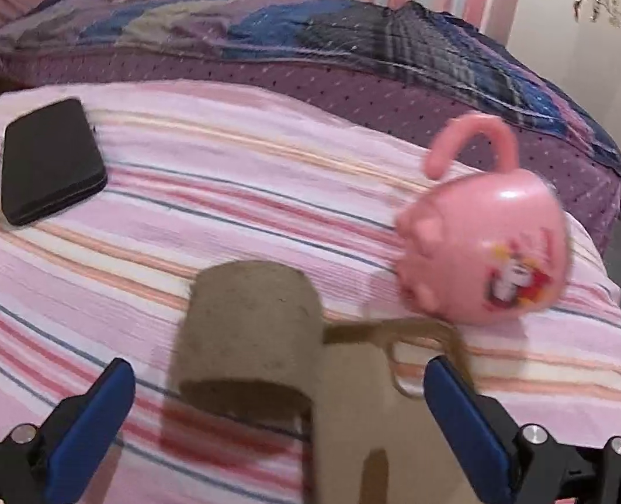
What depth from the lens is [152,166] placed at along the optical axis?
0.227m

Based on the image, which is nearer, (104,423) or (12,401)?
(104,423)

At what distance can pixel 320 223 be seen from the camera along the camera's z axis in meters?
0.211

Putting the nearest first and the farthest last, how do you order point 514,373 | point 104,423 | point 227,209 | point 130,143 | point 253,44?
point 104,423, point 514,373, point 227,209, point 130,143, point 253,44

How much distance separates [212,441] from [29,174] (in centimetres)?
22.1

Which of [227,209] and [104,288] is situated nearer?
[104,288]

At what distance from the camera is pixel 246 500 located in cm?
10.5

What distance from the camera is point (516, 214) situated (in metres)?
0.140

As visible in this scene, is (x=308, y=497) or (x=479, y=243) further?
(x=479, y=243)

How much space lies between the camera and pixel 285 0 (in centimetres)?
107.9

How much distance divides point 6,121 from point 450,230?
0.419 m

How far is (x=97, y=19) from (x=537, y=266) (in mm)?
1204

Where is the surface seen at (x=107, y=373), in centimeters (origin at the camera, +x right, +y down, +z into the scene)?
(-6.0, 3.7, 9.1)

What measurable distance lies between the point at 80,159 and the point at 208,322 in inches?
6.90

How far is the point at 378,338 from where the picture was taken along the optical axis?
16.1cm

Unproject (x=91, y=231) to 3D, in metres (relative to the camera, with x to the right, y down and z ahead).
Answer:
(-0.128, -0.012, 0.183)

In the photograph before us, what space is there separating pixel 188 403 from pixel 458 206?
139mm

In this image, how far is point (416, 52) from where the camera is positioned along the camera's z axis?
2.181 ft

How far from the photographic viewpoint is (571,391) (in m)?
0.146

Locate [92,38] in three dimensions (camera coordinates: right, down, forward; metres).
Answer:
(-0.568, -0.582, 0.708)

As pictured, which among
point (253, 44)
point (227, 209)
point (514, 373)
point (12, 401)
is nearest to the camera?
point (12, 401)

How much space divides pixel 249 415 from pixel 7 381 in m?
0.113

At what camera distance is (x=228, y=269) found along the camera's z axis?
14.2cm
